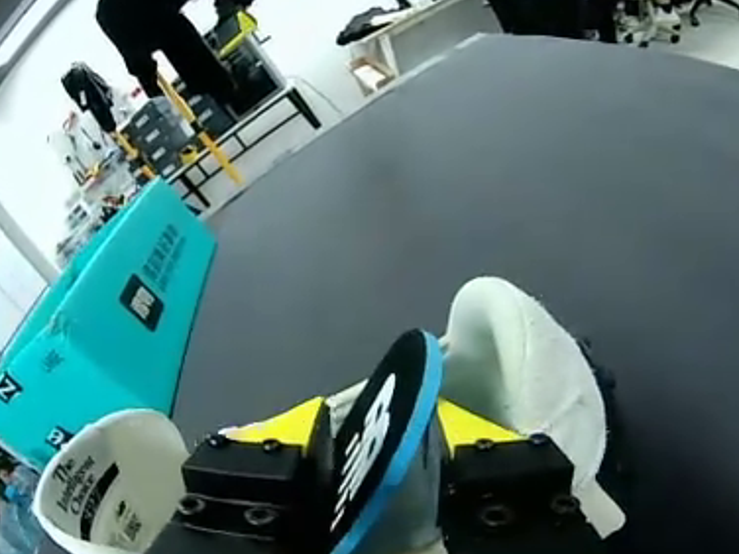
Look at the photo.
Relative to the camera, the point at [126, 334] sits at a depth of 15.0 inches.
Relative to the camera, the point at [565, 42] sits at a depth of 20.6 inches.
Relative to the camera, the point at [464, 254] sits at a depth of 12.4 inches.
Relative to the camera, the point at [46, 277] sits at a depth of 100.8 inches.
